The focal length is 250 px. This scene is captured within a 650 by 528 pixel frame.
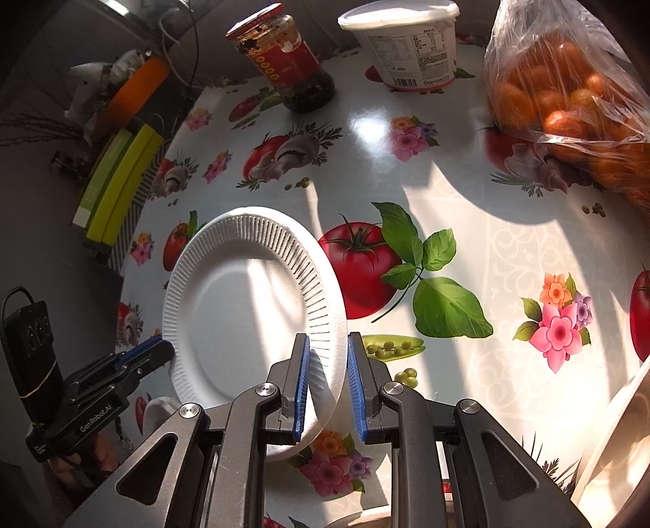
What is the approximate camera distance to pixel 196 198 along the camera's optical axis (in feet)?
0.964

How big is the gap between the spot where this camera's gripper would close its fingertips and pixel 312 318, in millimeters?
16

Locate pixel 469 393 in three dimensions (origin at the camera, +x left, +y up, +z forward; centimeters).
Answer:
(-8.1, -6.5, 11.1)

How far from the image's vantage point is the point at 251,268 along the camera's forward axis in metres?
0.164

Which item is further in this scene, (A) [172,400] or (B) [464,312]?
(A) [172,400]

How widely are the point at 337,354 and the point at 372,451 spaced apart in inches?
2.90

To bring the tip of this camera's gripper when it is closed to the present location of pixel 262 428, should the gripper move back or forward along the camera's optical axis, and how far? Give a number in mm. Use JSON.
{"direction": "back", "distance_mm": 64}

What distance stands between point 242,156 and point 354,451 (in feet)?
1.049

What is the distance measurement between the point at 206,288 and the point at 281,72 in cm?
22.3

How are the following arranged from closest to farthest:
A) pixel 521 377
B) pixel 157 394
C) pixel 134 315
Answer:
pixel 521 377 < pixel 157 394 < pixel 134 315

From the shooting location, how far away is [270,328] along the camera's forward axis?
0.150 metres

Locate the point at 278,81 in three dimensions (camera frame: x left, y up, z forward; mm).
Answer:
(49, 206, 202)

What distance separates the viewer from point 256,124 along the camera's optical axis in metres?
0.287

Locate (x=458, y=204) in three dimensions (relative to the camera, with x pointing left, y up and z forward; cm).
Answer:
(-8.9, 4.7, 14.3)

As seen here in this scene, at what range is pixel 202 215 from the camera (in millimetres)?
272

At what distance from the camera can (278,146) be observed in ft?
0.799

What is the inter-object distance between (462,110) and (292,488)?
1.108 ft

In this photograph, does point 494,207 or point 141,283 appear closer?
point 494,207

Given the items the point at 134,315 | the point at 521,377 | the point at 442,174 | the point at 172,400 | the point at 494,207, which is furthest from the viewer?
the point at 134,315

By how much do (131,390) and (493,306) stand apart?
0.813 ft

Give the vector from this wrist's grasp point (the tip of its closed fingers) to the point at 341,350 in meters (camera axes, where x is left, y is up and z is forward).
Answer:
(-0.007, 0.001, -0.013)

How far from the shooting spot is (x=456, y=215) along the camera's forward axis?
0.142 metres

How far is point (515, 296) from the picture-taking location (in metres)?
0.113

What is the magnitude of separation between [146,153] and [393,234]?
1.824ft

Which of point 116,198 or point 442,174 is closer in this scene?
point 442,174

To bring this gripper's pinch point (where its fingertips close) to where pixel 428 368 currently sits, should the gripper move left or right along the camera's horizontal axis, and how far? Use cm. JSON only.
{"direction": "right", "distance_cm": 5.8}

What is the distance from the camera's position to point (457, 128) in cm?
15.7
